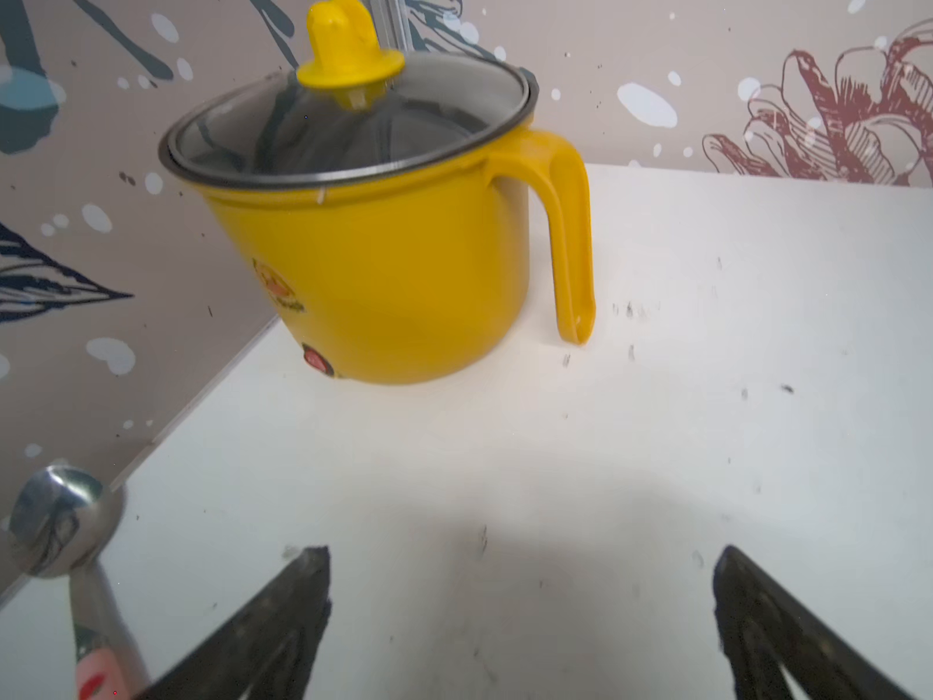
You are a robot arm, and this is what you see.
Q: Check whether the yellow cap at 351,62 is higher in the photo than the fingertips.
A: Yes.
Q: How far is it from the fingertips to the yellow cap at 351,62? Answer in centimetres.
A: Something like 19.6 centimetres.
